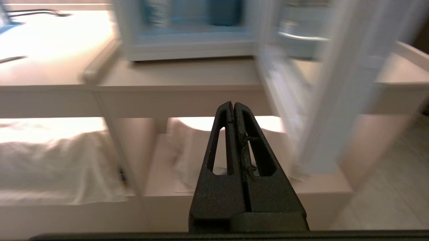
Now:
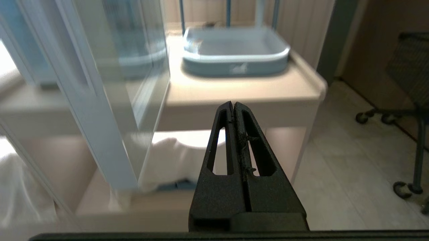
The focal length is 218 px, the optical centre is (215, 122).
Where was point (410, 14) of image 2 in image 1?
out of view
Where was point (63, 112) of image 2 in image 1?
[172, 91]
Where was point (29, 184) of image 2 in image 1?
[100, 164]
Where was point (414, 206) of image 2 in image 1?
out of view
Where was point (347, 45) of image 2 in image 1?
hidden
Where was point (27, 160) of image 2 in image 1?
[115, 140]
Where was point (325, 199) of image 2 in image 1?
[369, 188]
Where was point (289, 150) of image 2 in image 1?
[371, 137]
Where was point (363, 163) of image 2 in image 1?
[404, 153]
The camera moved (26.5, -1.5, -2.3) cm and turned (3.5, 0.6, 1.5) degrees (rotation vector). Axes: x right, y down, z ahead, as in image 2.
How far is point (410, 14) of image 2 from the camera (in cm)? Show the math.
Match in image 1: out of view, so can't triangulate
Estimated depth: about 161.5 cm
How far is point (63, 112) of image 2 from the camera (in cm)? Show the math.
Match in image 1: (172, 91)
Lens distortion: small
With the camera's turn undone = (172, 91) rotated by (-3.5, -0.6, -1.5) degrees = (169, 106)
Parallax in x = 169 - 63 = 106 px
Pixels from centre = 169 - 215 = -46 px
Depth = (focal length * move right - pixels from centre * move ahead) / parallax = (218 * 26.5 - (-46) * (-2.3)) / 106 = (5777 - 105.8) / 106 = 5671.2 / 106 = 53.5 cm
